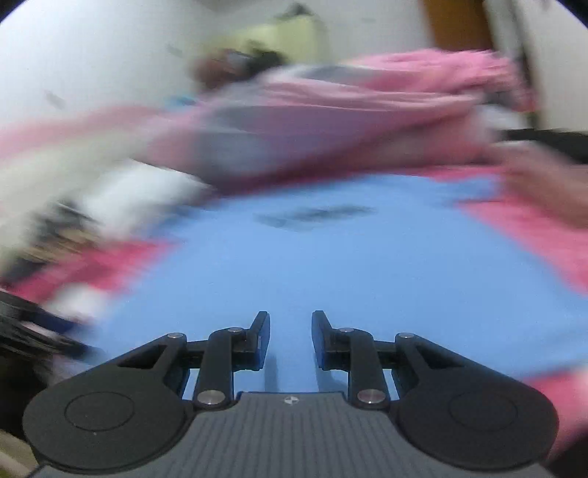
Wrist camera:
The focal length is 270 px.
**How far off is the surface at (x=131, y=286) from whoever took this picture?
(A) 15.8 cm (B) 31.7 cm (C) 63.5 cm**
(B) 31.7 cm

**What's the z-distance of the surface at (x=400, y=316) from the camera?
(A) 10.7 cm (B) 18.8 cm**
(B) 18.8 cm

**How far off is the surface at (x=204, y=118) from whoever took this picture?
(A) 252.3 cm (B) 57.9 cm (C) 120.9 cm (D) 526.7 cm**
(B) 57.9 cm

**What's the camera depth reading for the surface at (x=224, y=93)?
(A) 58.1 cm (B) 85.6 cm**
(A) 58.1 cm

**Check whether the distance from the camera to the surface at (x=472, y=199) is below 30 cm.
(A) Yes (B) No**
(B) No

**Which sits further from the lens, the surface at (x=422, y=224) or the surface at (x=303, y=285)?
(A) the surface at (x=303, y=285) (B) the surface at (x=422, y=224)**
(B) the surface at (x=422, y=224)

**Between the surface at (x=131, y=286) and the surface at (x=204, y=118), how far is it?
(A) 23.2 cm (B) 86.6 cm (C) 44.9 cm**
(C) 44.9 cm

